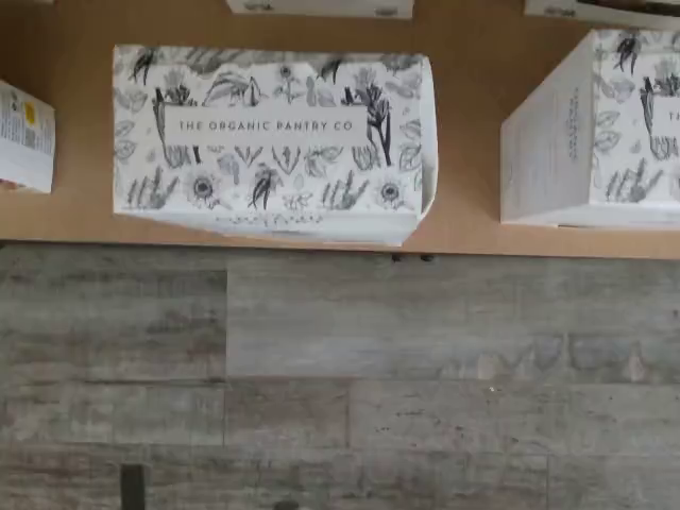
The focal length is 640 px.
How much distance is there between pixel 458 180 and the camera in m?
0.420

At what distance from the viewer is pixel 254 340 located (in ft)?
1.638

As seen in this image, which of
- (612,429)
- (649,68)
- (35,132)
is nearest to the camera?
(649,68)

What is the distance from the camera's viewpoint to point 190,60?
24.3cm

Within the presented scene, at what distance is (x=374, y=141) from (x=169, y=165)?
0.255 ft

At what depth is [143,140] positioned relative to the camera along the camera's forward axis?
0.243m

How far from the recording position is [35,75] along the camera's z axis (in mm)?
433

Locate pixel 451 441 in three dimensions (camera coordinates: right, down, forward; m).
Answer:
(0.078, 0.133, 0.489)

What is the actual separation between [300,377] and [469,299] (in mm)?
144

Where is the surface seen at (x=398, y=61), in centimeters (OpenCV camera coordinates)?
(1.8, -7.4, 23.2)

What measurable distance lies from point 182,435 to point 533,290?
0.962 feet

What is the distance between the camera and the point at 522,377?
0.487m

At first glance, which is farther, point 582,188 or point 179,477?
point 179,477

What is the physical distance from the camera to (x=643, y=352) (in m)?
0.483

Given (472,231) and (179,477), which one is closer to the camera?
(472,231)

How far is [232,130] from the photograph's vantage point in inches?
9.41

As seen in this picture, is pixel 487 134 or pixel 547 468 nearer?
pixel 487 134

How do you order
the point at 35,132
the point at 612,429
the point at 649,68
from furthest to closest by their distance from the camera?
the point at 612,429
the point at 35,132
the point at 649,68

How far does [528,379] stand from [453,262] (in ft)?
0.344

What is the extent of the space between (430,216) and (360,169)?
0.632 feet

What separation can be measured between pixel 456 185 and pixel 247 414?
0.238m

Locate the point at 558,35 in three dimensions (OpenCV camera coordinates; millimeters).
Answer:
(135, -149, 417)

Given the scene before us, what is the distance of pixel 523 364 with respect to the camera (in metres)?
0.488
